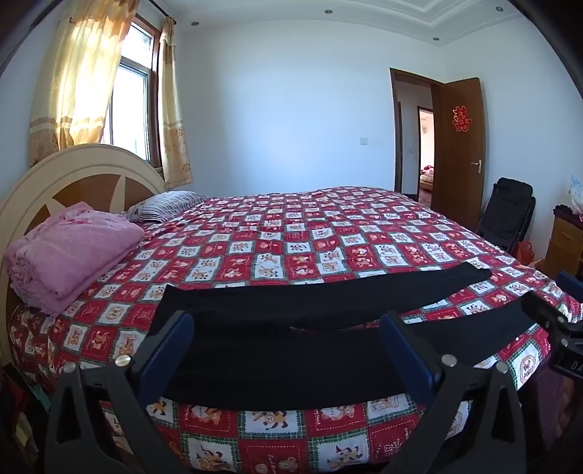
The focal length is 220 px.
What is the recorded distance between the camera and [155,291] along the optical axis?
50.0cm

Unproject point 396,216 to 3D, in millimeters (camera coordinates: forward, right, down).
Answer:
(690, 380, -109)

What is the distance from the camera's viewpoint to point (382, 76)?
189.0cm

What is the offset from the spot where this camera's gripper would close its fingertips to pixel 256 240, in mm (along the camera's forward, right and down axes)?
(656, -101, -63)

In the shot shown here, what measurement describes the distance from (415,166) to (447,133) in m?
1.80

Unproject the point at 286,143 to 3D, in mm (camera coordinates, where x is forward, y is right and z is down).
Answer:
(2268, 22, -1156)

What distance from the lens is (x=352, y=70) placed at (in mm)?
1883

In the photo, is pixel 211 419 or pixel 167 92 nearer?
pixel 211 419

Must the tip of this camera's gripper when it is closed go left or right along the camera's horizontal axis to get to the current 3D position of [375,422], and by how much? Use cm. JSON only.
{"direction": "right", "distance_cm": 12.4}

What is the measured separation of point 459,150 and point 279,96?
225.3 centimetres

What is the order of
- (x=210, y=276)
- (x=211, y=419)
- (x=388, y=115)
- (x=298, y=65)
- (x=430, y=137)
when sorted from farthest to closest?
(x=430, y=137)
(x=388, y=115)
(x=298, y=65)
(x=210, y=276)
(x=211, y=419)

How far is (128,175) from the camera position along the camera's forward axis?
116.5 centimetres

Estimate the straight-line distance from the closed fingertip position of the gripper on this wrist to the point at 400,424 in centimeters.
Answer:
26.5

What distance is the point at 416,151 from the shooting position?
12.019 feet

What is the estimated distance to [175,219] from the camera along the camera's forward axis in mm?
1119

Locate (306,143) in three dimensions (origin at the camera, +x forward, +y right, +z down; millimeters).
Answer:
(2277, 236, -1155)

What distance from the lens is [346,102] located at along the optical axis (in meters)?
2.07

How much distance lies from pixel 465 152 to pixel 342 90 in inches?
64.54

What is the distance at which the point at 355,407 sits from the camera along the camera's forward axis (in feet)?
0.80

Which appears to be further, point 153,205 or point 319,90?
point 319,90

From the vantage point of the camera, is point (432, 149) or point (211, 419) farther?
point (432, 149)

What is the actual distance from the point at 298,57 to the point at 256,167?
1421 mm

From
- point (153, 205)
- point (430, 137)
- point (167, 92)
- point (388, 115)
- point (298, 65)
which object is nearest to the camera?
point (153, 205)

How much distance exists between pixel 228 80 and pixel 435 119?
2768 millimetres

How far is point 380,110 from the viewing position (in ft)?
6.86

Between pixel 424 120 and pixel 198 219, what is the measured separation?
4800mm

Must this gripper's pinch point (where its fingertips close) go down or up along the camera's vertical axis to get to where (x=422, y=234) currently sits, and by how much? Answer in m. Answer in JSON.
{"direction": "up", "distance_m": 0.072}
